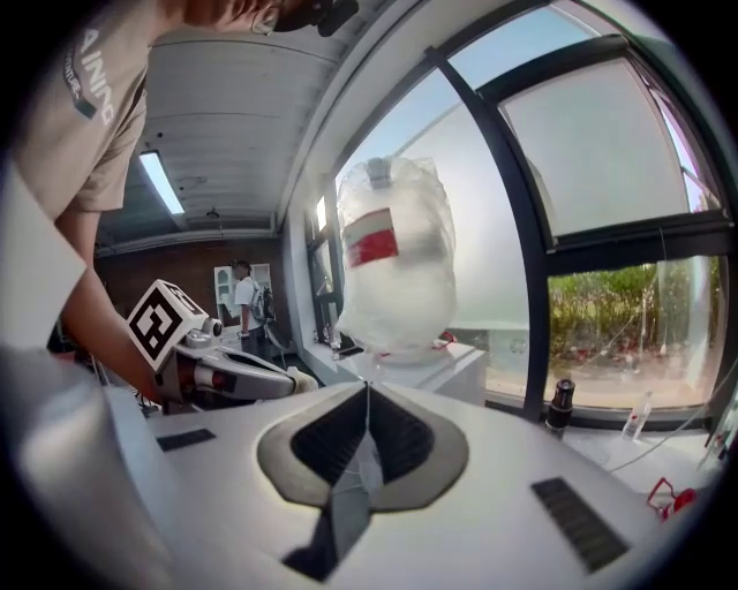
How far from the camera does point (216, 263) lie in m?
2.532

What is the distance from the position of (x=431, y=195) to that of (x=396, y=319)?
0.905 ft

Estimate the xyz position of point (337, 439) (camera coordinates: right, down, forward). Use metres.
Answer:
(-0.017, 0.072, 0.073)

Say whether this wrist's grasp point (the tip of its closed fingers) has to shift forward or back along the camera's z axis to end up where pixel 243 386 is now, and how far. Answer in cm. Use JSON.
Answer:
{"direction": "forward", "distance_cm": 3.5}

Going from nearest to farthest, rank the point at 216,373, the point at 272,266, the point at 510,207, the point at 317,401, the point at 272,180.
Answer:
the point at 317,401 → the point at 216,373 → the point at 510,207 → the point at 272,180 → the point at 272,266

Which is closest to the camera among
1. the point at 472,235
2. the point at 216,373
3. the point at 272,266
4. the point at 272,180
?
the point at 216,373

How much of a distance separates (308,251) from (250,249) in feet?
4.459

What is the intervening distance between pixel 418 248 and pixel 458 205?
2.344ft

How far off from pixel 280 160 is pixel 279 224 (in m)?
1.460

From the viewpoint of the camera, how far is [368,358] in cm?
46.3

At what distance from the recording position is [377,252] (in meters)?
0.325

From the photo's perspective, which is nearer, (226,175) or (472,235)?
(472,235)

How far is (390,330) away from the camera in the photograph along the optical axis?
13.75 inches

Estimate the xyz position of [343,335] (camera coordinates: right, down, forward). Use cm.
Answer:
(-30.7, 42.8, 186.3)

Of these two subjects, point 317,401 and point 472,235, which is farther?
point 472,235

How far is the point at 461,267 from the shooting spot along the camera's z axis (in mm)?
850

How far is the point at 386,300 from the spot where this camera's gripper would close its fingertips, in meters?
0.235

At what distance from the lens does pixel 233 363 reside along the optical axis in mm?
151

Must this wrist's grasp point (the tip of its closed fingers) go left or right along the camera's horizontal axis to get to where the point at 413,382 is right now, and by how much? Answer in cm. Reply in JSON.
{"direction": "right", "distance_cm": 8.6}

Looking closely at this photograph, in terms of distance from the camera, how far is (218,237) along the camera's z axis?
255.5cm

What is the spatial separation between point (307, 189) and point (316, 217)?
0.448 metres

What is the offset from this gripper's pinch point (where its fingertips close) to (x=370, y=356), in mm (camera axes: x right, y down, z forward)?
(6, 116, 368)

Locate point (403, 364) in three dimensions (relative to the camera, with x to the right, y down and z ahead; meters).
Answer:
(0.072, 0.153, 0.374)

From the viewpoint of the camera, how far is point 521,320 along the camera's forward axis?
63.3 cm

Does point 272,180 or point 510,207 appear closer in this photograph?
point 510,207

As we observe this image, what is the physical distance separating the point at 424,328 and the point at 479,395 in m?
0.252

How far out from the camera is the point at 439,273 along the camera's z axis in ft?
1.083
